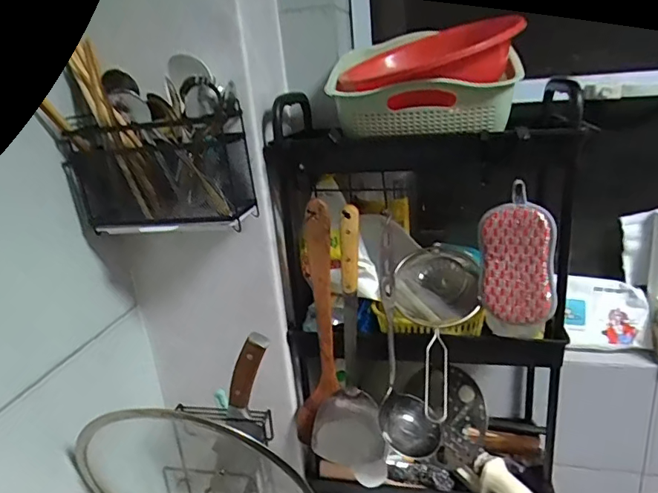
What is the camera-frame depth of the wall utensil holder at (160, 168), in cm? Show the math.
Edges: (78, 197), (250, 160)
Actual size across the view ≈ 22.1 cm
Apparent size = √((250 - 78)² + (197 - 160)²) = 176 px
Focal length ≈ 490 px
Depth = focal length × actual size / apparent size = 490 × 22.1 / 176 = 61.5 cm
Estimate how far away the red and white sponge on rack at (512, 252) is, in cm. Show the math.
Edges: (517, 178), (516, 324)
Actual size across the view ≈ 17.6 cm
Apparent size = √((517 - 516)² + (324 - 178)²) = 146 px
Depth = focal length × actual size / apparent size = 490 × 17.6 / 146 = 59.1 cm
